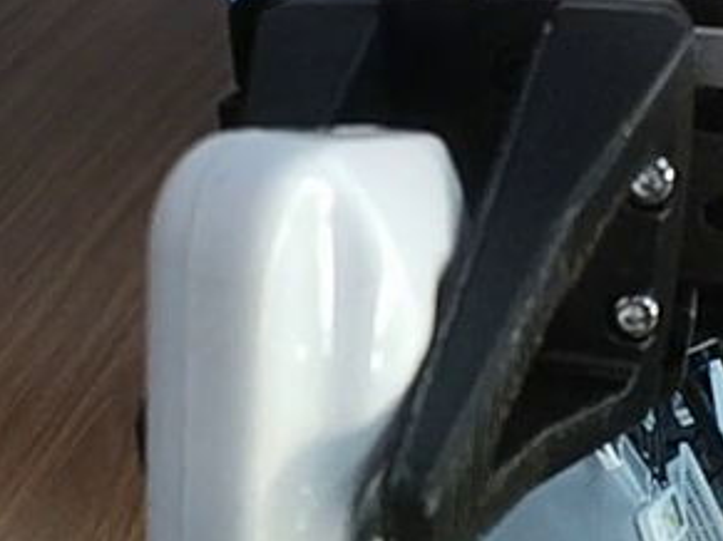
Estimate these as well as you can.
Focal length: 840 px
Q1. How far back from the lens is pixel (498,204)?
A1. 0.089 metres

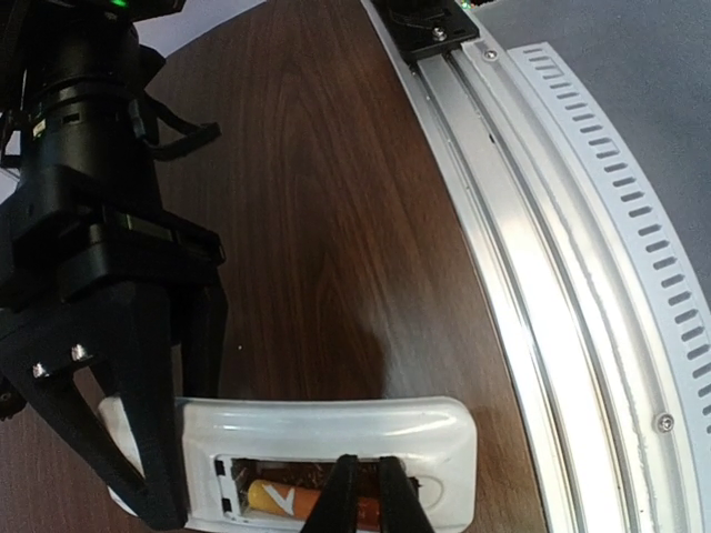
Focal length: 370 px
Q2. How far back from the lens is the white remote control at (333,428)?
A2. 0.097 metres

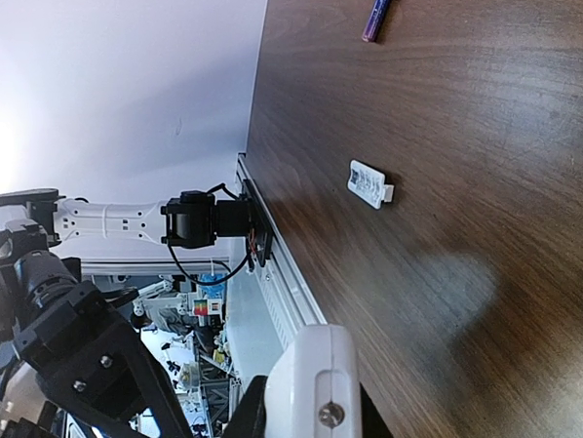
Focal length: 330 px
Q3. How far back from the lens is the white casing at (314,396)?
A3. 0.060 metres

